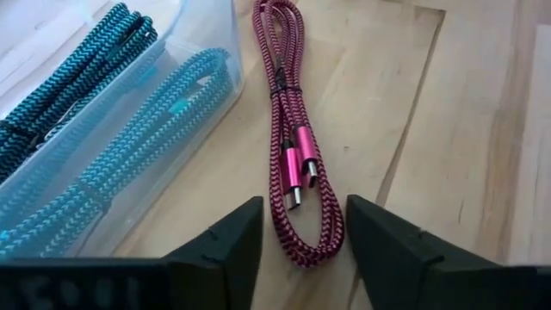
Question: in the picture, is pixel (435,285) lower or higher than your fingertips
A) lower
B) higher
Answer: A)

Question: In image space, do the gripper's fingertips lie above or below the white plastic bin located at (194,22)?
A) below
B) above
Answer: A)

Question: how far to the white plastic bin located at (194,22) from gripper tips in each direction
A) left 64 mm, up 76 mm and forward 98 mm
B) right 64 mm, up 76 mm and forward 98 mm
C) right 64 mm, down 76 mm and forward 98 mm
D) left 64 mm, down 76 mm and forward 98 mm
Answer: A)

